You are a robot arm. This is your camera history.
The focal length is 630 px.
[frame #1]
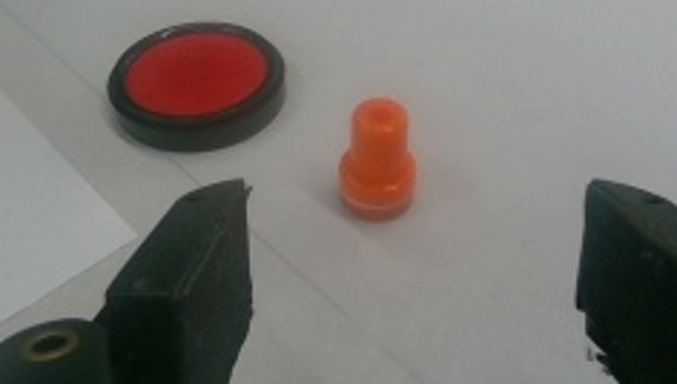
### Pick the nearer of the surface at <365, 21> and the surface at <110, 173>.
surface at <110, 173>

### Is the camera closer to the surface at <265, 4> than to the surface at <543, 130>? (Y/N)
N

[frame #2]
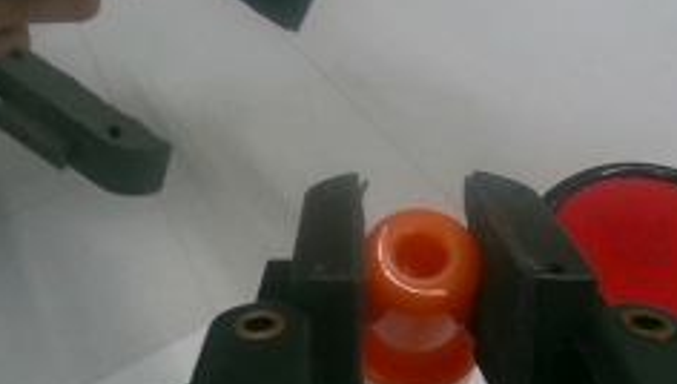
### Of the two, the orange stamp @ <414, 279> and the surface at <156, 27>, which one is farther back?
surface at <156, 27>

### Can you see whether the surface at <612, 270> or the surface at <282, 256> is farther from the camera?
surface at <282, 256>

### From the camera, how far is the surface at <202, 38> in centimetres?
33.9

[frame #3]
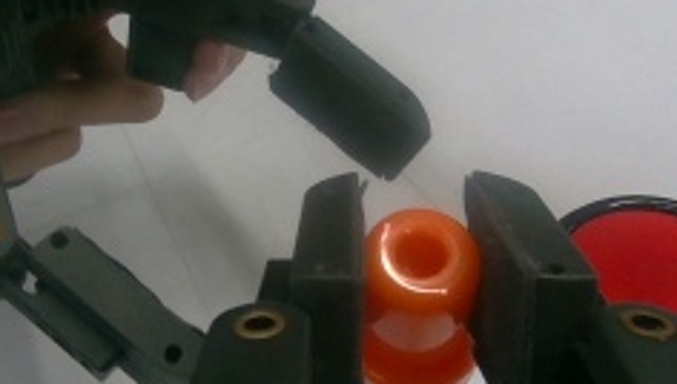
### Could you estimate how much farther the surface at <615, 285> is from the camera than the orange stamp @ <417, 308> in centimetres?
9.6

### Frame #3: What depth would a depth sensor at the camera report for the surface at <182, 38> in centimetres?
15.8

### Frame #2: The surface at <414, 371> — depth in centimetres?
9.5

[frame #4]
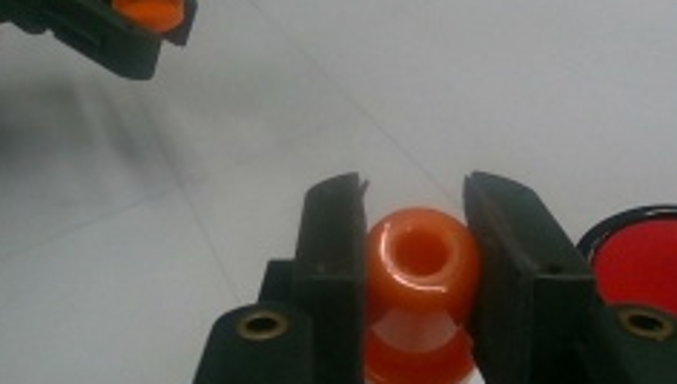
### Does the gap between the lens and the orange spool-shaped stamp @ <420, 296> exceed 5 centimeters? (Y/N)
Y

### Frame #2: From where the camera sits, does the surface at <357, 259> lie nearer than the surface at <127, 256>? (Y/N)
Y

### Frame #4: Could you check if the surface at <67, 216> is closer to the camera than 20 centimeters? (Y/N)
N

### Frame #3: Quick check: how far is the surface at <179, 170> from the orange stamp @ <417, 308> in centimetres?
20.9

